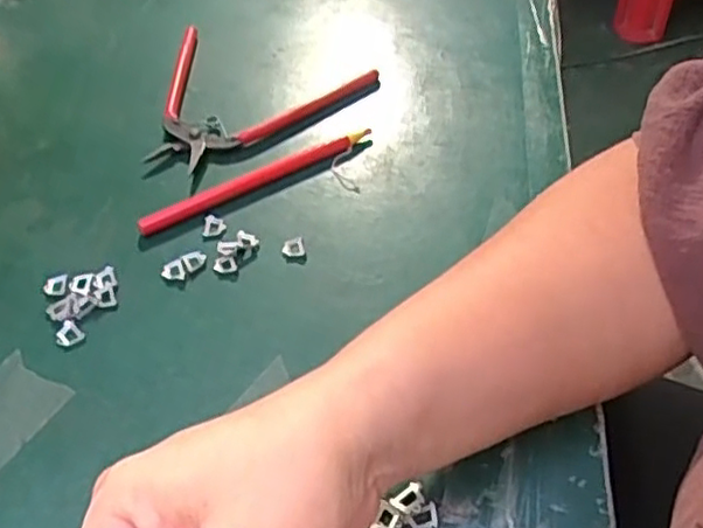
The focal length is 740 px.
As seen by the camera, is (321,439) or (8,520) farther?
(8,520)

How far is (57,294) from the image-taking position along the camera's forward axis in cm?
38.0

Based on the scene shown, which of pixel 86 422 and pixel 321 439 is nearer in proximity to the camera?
pixel 321 439

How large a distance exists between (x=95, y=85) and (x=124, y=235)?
136 mm

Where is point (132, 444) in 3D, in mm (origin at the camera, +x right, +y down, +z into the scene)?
(-95, 79, 326)

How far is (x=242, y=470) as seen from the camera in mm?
207

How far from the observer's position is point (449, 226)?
1.277 ft

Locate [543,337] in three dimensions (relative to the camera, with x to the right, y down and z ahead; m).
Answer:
(0.069, 0.026, 0.263)

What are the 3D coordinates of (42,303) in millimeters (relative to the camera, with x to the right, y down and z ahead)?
(-155, 20, 379)

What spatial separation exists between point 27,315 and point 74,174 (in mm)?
100

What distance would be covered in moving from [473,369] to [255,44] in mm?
343

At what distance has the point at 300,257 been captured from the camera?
0.382 meters

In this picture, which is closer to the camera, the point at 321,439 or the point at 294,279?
the point at 321,439

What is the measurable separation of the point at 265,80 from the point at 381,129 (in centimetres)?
10.2

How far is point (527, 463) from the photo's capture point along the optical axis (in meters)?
0.300

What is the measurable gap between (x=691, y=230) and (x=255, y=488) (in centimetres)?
18.3

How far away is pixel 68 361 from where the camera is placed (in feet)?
1.165

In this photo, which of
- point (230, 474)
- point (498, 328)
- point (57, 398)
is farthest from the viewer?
point (57, 398)

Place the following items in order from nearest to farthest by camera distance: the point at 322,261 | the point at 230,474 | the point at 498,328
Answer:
the point at 230,474, the point at 498,328, the point at 322,261

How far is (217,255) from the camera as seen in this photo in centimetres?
38.6

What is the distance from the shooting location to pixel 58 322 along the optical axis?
1.209ft

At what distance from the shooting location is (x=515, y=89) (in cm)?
46.2

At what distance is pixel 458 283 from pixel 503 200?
0.139 m
